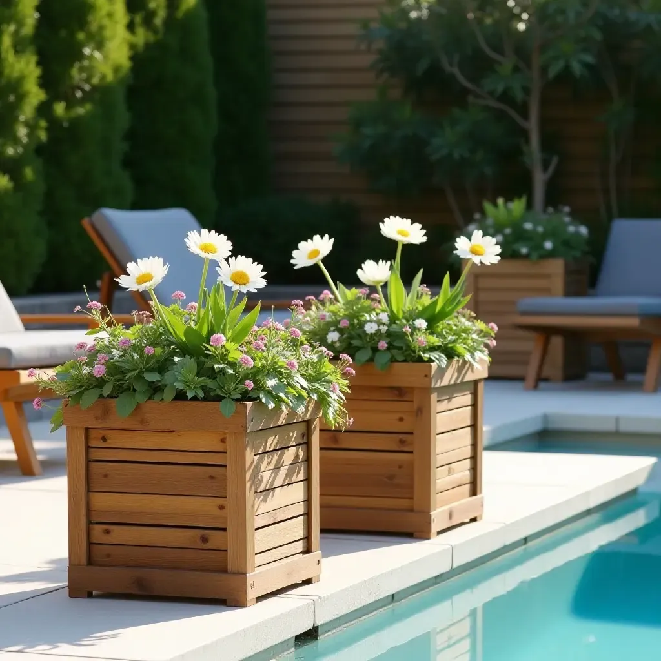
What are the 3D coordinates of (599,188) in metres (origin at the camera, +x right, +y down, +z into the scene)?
(1.80, -0.95, 16.97)

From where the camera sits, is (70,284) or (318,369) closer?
(318,369)

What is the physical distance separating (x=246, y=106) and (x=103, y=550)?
42.1 feet

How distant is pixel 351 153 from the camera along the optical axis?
1684 cm

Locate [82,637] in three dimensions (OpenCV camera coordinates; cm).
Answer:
(-47, 58, 477)

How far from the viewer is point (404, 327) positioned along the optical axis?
21.1 feet

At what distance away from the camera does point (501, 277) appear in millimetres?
14561

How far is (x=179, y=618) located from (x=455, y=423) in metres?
1.86

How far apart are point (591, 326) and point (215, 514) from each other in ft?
26.8

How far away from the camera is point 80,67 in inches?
561

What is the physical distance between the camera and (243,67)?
704 inches

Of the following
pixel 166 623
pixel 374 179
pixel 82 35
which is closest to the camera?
pixel 166 623

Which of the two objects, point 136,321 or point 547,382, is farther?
point 547,382

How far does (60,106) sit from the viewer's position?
14.1 metres

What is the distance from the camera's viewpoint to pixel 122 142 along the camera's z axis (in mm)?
15518

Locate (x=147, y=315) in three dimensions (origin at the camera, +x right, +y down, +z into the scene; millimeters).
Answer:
(-459, -36, 6376)

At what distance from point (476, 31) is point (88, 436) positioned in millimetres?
11112

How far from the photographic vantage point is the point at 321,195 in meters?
18.3

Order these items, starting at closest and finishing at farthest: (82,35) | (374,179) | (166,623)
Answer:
(166,623) → (82,35) → (374,179)

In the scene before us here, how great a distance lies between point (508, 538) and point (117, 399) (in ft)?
6.75

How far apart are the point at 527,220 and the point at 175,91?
2.96 m

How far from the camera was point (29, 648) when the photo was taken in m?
4.63

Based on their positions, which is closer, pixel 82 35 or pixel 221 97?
pixel 82 35
